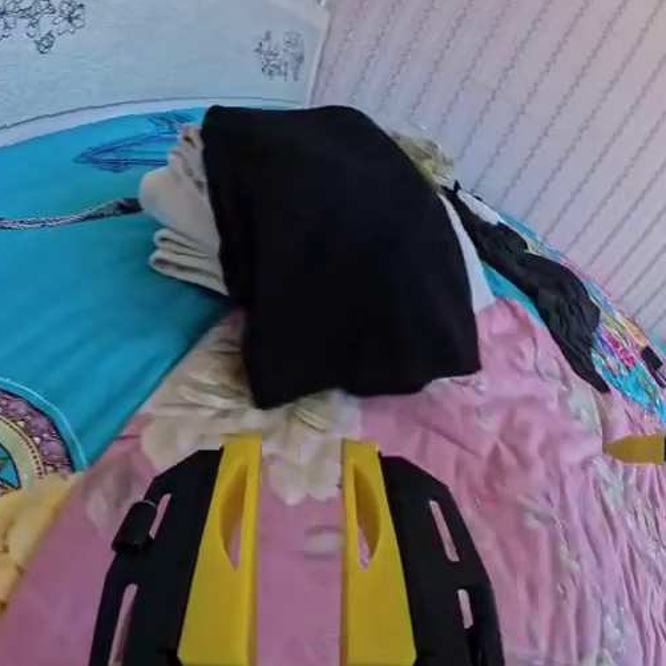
Q: The surface at (399, 184) to the surface at (141, 263), how far? [inches] Round it. Answer in a sentence.
A: The distance from the surface at (399, 184) to the surface at (141, 263) is 11 inches.
Q: The surface at (448, 347) is how far from the surface at (348, 164)? [inches] Round it. Answer in a sentence.
A: The real-world distance between the surface at (348, 164) and the surface at (448, 347) is approximately 7 inches.
Q: between the surface at (399, 184) and the surface at (141, 263) which is further from camera
Answer in a sentence.
A: Of the pair the surface at (399, 184) and the surface at (141, 263), the one farther out is the surface at (141, 263).
